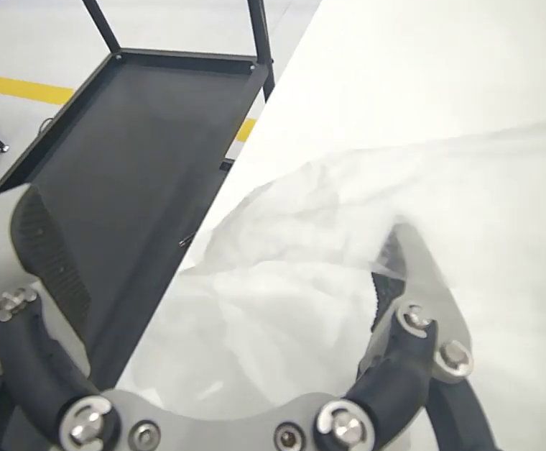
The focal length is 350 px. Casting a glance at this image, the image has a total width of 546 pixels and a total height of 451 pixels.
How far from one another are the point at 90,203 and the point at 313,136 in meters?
0.450

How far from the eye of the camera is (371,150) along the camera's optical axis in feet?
0.630

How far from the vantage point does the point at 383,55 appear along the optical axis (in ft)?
0.752

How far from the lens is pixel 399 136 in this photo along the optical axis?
19.7 centimetres

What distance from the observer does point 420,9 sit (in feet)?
0.814

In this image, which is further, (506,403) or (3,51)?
(3,51)

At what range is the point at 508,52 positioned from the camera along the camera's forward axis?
0.718ft

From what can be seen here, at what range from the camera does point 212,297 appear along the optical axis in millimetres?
164

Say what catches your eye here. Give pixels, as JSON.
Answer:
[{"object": "crumpled clear plastic bag", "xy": [321, 219]}]

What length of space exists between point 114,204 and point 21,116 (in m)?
1.119

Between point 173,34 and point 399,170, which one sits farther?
point 173,34

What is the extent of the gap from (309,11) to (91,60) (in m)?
0.962

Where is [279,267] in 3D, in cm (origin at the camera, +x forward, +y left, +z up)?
(17.0, -0.3, -2.0)

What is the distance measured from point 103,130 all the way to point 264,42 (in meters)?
0.334

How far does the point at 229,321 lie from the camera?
15.8 cm

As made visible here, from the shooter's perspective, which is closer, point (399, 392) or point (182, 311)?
point (399, 392)

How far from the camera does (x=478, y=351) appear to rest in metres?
0.146

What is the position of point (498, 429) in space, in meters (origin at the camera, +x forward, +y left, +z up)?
(0.134, -0.080, -0.072)
